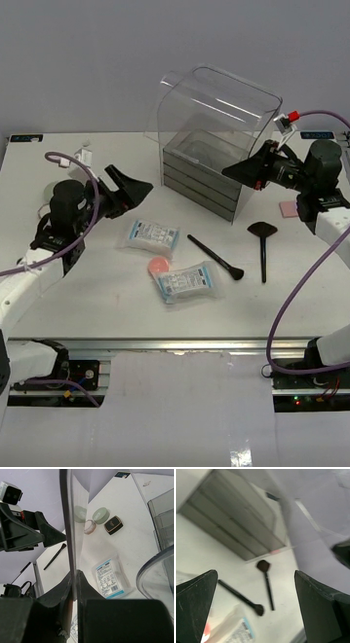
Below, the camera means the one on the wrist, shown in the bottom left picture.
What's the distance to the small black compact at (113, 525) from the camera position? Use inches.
The camera is 21.8 inches from the small black compact at (113, 525).
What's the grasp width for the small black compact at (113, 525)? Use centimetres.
About 6.5 centimetres.
